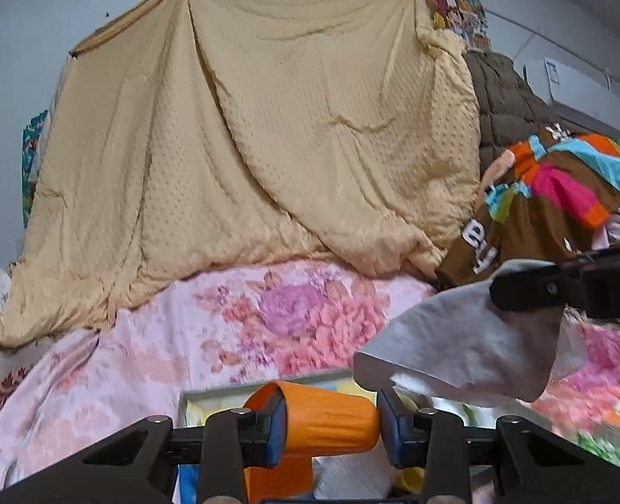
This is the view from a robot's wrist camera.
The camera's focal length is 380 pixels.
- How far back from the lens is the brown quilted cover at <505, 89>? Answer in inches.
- Approx. 34.1 inches.
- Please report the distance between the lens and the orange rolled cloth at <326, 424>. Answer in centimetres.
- Approx. 12.8 centimetres.
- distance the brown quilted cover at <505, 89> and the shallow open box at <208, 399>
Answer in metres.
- Approx. 0.994 metres.
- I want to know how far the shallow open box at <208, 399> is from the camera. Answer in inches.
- Approx. 16.9 inches.
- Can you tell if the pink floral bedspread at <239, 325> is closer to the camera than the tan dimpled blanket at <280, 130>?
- Yes.
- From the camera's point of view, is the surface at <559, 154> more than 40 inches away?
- No.
